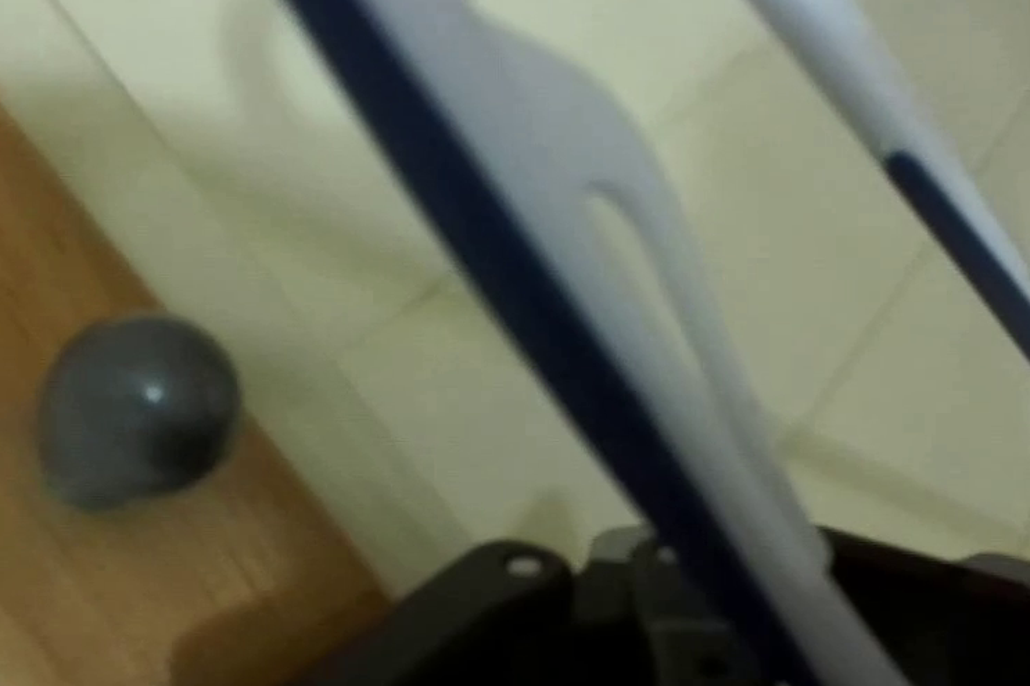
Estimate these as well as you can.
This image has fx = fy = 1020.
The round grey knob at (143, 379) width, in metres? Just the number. 0.021
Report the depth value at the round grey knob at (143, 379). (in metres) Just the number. 0.102
